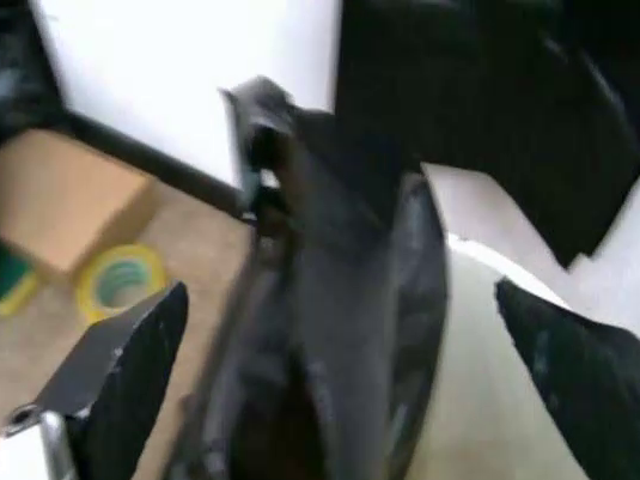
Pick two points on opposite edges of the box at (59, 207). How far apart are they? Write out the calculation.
Physical span: about 20.7 cm
Edge pixels: (32, 265), (88, 147)
Apparent span = sqrt((88 - 32)^2 + (265 - 147)^2) = 131 px
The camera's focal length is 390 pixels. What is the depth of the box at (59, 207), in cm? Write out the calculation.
Depth = focal length * physical span / apparent span = 390 * 20.7 / 131 = 61.6 cm
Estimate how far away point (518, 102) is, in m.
0.363
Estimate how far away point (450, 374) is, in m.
0.353
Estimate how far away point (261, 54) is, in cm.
52.5
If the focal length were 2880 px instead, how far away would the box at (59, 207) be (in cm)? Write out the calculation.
Depth = focal length * physical span / apparent span = 2880 * 20.7 / 131 = 455.1 cm
